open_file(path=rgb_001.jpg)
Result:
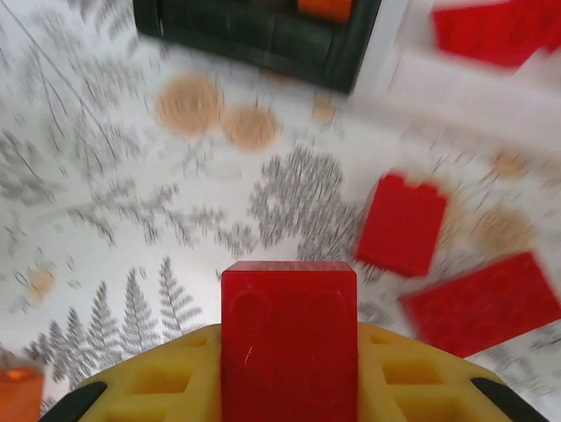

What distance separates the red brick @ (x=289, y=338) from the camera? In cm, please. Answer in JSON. {"estimate_cm": 8.0}
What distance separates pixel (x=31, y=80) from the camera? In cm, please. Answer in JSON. {"estimate_cm": 21.5}
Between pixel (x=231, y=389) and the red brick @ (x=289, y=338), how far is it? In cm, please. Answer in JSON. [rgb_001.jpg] {"estimate_cm": 1.9}
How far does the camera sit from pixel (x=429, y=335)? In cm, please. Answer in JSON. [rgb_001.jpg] {"estimate_cm": 15.1}
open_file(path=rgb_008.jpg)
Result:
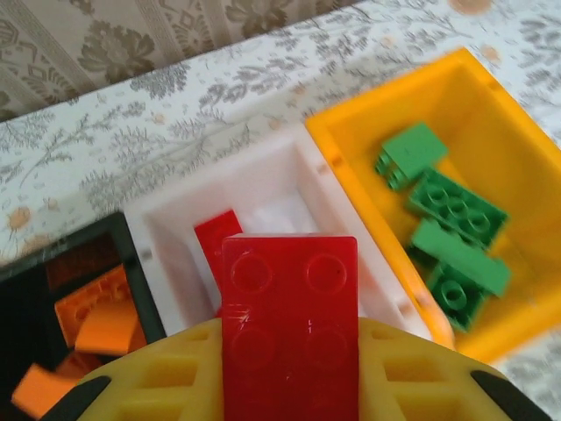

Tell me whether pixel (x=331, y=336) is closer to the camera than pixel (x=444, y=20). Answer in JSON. {"estimate": true}
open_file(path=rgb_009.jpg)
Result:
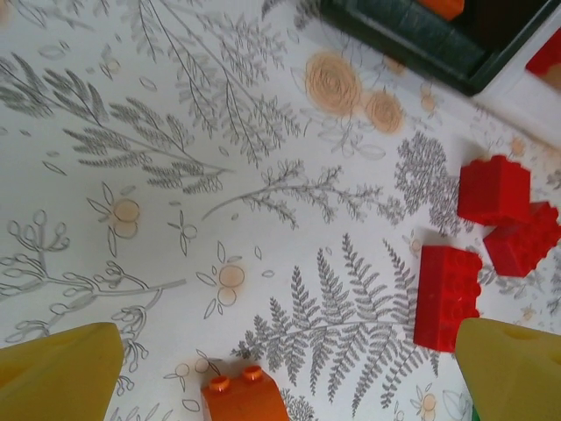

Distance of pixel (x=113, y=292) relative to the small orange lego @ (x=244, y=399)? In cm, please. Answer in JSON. {"estimate_cm": 7.4}
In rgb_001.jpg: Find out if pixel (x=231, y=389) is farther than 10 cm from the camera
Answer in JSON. {"estimate": false}
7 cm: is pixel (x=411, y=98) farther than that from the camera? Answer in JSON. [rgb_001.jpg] {"estimate": true}
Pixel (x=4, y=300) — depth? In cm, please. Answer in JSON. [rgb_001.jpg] {"estimate_cm": 18.8}
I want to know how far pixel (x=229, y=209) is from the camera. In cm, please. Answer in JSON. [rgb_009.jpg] {"estimate_cm": 17.3}
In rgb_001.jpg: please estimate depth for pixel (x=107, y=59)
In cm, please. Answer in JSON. {"estimate_cm": 21.5}
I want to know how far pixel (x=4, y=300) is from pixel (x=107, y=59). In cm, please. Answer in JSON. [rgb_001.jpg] {"estimate_cm": 15.4}
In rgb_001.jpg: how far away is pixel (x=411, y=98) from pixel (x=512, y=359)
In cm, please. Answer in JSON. {"estimate_cm": 13.5}
